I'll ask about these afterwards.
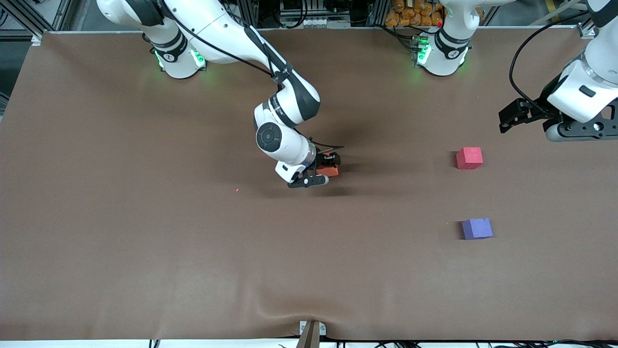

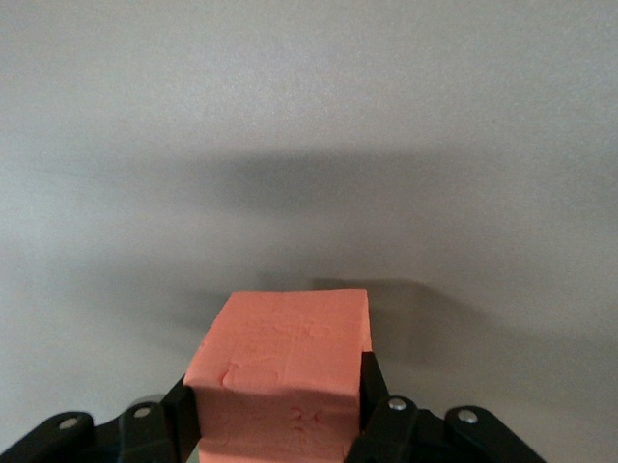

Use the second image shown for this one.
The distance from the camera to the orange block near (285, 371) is 13.0 cm.
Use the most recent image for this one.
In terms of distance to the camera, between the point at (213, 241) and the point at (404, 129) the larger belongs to the point at (213, 241).
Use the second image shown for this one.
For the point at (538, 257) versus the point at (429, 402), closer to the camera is the point at (538, 257).
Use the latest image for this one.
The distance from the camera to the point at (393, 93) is 16.6 cm.
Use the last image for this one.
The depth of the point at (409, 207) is 17.9 cm.
